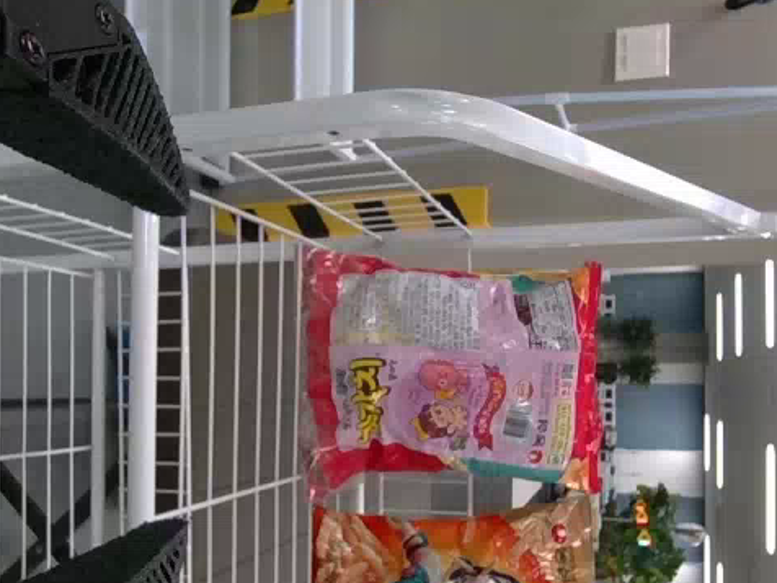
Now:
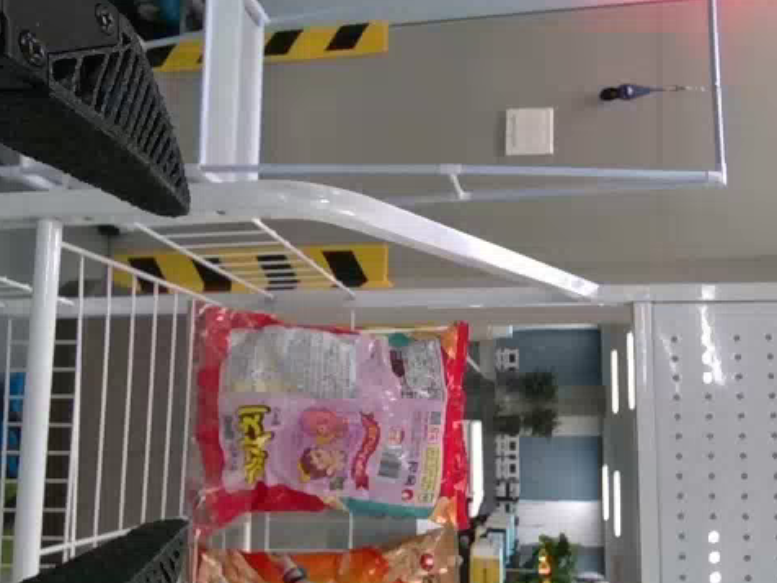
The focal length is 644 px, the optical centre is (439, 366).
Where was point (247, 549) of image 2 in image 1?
[362, 512]
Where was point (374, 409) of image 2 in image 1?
[499, 360]
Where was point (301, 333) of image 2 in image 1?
[416, 278]
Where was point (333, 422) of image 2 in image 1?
[454, 375]
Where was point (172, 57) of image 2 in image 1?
[263, 0]
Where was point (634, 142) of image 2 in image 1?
[764, 56]
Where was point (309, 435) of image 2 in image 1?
[428, 390]
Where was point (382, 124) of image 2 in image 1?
[479, 55]
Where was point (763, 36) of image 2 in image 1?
out of view
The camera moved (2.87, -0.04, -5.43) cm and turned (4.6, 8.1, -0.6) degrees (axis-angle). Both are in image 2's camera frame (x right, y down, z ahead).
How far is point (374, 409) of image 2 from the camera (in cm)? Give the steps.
Match in image 1: (499, 360)
Lens distortion: small
Corrected for the turn = (499, 360) rotated by (-4.6, -8.1, 0.6) degrees = (408, 412)
Shift in x = 408 - 374 = 34 px
Pixels from centre = 408 - 439 = -31 px
Depth = (focal length * move right - pixels from centre * move ahead) / shift = (644 * 2.87 - (-31) * (-5.43)) / 34 = (1848.28 - 168.33) / 34 = 1679.95 / 34 = 49.4 cm
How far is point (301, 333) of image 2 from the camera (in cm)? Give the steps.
Match in image 1: (416, 278)
Lens distortion: small
Corrected for the turn = (416, 278) rotated by (-4.6, -8.1, 0.6) degrees = (325, 329)
Shift in x = 325 - 301 = 24 px
Pixels from centre = 325 - 439 = -114 px
Depth = (focal length * move right - pixels from centre * move ahead) / shift = (644 * 2.87 - (-114) * (-5.43)) / 24 = (1848.28 - 619.02) / 24 = 1229.26 / 24 = 51.2 cm
